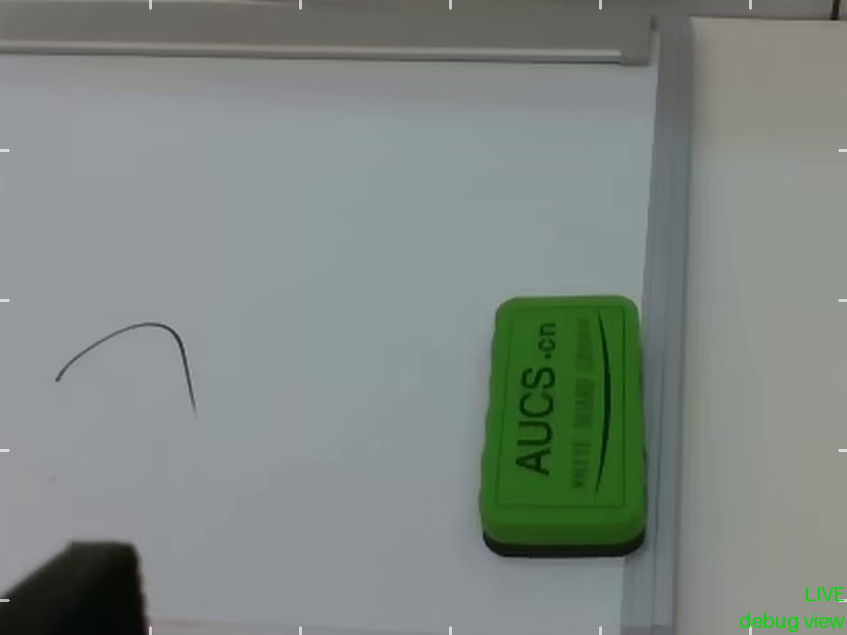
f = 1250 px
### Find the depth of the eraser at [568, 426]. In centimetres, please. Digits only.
46.6

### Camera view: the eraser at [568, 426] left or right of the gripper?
right

